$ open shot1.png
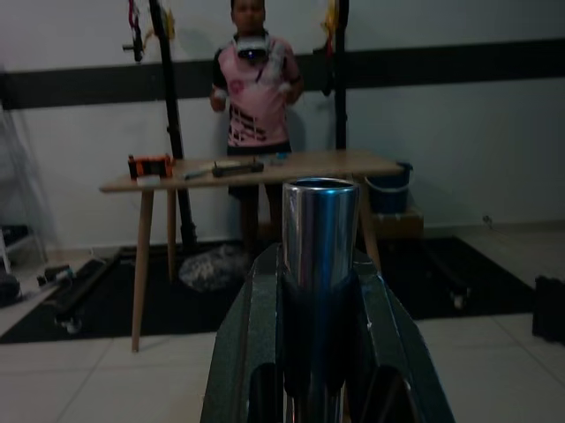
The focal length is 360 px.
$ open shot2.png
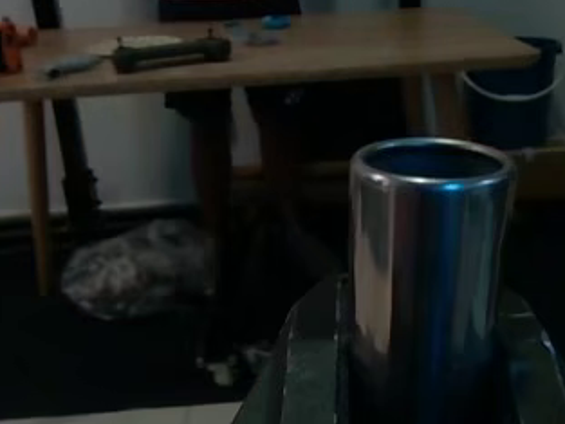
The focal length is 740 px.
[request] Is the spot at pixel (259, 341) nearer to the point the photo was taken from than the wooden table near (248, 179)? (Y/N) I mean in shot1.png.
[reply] Y.
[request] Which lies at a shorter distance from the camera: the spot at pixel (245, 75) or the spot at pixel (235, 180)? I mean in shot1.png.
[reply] Comparing the spot at pixel (245, 75) with the spot at pixel (235, 180), the nearer to the camera is the spot at pixel (235, 180).
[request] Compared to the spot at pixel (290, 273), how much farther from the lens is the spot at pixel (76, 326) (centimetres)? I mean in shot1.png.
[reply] Along the viewing axis, the spot at pixel (76, 326) lies beyond the spot at pixel (290, 273) by 145.5 cm.
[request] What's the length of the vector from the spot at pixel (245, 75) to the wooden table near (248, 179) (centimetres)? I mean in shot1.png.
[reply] Taking depth into account, the spot at pixel (245, 75) and the wooden table near (248, 179) are 69.0 cm apart.
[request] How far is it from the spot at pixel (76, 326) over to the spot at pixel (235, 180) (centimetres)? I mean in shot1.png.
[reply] The Euclidean distance from the spot at pixel (76, 326) to the spot at pixel (235, 180) measures 99.2 cm.
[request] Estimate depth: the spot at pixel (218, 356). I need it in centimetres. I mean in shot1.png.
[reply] The scene depth at the spot at pixel (218, 356) is 6.9 cm.
